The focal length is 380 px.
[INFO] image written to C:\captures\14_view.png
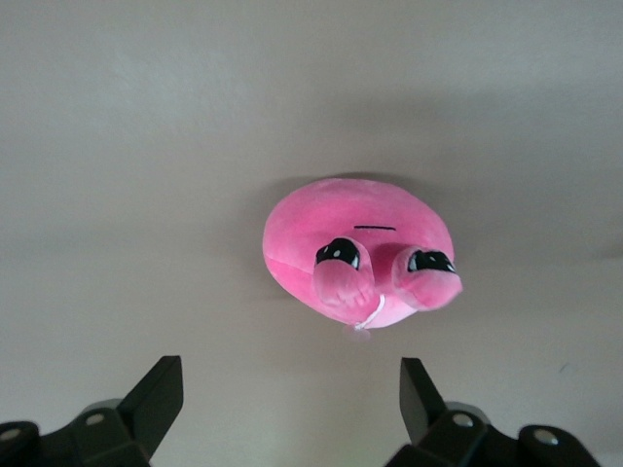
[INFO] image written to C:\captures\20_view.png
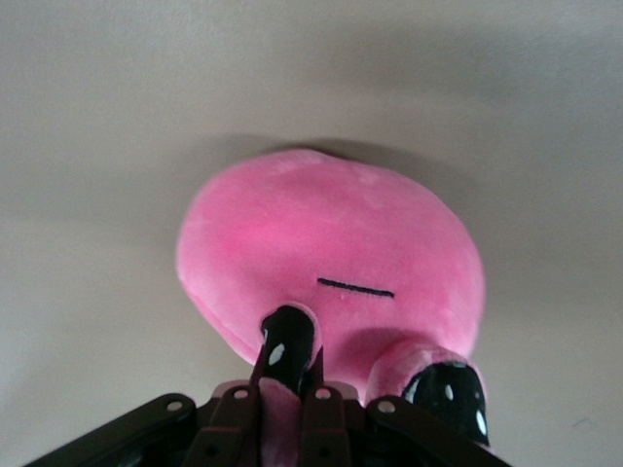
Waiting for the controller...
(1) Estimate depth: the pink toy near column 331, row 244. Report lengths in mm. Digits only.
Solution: 192
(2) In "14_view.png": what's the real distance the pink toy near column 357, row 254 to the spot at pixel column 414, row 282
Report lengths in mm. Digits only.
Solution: 46
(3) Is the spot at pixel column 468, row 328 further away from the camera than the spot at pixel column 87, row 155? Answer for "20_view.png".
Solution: No.
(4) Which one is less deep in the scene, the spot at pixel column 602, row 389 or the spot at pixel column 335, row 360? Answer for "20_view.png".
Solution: spot at pixel column 335, row 360
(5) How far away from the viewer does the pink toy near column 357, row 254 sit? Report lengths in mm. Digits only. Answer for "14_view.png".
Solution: 284
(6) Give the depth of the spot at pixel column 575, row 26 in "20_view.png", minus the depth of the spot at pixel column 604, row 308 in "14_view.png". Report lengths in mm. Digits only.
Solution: -268
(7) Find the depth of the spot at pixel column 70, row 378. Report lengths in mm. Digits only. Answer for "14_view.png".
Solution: 524
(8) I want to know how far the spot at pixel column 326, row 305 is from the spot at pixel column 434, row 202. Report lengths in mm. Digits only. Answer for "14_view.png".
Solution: 237
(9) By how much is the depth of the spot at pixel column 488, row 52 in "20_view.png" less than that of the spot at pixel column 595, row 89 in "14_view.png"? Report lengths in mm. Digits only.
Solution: 162
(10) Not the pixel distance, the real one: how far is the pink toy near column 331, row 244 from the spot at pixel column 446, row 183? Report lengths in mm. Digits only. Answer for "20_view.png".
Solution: 140
